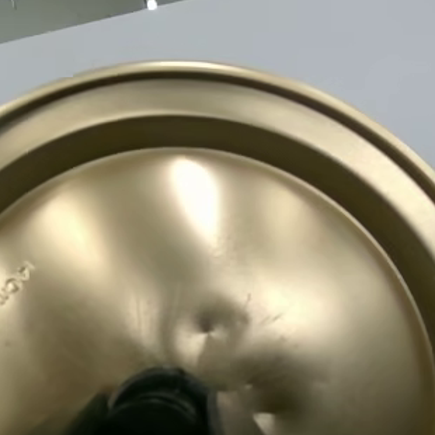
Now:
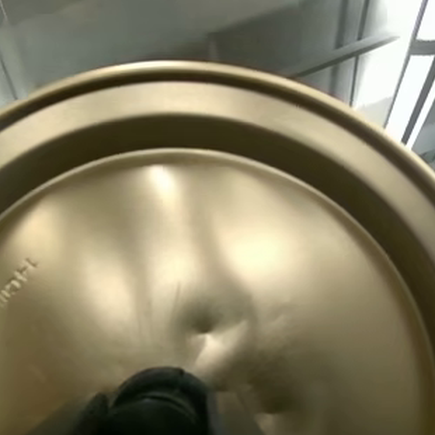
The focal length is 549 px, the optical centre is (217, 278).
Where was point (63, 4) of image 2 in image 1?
out of view
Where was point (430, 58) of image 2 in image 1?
out of view
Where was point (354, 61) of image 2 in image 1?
out of view
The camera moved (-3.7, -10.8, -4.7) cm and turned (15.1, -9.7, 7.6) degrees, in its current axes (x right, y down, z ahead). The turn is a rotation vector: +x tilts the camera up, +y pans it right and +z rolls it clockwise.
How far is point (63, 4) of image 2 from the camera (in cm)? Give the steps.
Match in image 1: out of view, so can't triangulate
Depth ≈ 189.3 cm
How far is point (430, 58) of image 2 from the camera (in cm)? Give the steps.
Match in image 1: out of view, so can't triangulate
Depth ≈ 220.1 cm
